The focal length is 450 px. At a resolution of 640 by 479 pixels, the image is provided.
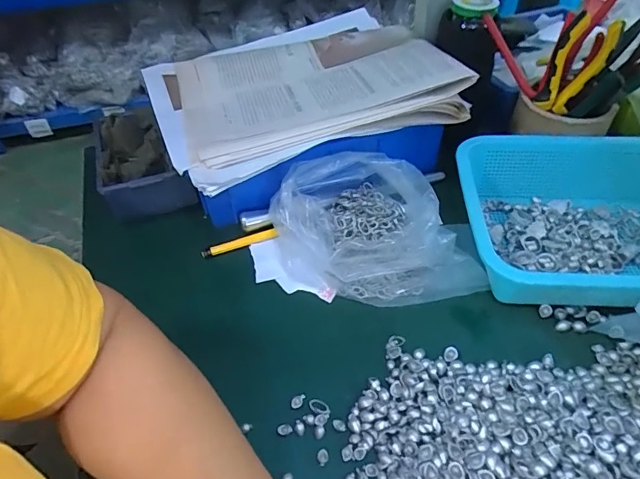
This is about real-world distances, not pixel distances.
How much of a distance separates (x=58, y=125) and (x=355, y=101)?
2358mm

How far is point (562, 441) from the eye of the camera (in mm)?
308

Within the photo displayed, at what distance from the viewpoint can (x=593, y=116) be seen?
0.447m

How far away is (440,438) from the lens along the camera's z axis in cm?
32.5

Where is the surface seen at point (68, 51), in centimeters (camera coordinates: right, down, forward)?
(-126.4, -94.6, 230.1)

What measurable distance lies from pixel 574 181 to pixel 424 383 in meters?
0.277

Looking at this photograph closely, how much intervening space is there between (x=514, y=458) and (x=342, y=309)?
0.587ft

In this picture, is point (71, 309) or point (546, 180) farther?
point (546, 180)

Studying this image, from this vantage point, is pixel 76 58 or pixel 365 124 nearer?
pixel 365 124

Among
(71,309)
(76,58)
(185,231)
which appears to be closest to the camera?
(71,309)

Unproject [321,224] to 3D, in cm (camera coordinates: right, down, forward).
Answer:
(0.2, -1.5, 43.7)

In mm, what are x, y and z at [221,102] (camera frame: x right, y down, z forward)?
(-109, -151, 500)

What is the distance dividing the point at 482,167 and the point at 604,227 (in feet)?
0.442

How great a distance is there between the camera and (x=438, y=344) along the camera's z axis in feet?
1.249

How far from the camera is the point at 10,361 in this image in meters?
0.218

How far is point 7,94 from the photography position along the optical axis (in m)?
2.229

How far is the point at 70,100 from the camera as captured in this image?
2.340 meters

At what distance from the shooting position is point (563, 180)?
1.544 ft

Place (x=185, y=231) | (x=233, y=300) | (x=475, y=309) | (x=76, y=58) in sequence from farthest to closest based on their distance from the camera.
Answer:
(x=76, y=58), (x=185, y=231), (x=233, y=300), (x=475, y=309)

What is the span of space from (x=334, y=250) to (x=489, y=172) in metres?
0.187

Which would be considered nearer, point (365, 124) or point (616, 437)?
point (616, 437)

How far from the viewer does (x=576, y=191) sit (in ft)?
1.556

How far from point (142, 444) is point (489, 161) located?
393 millimetres
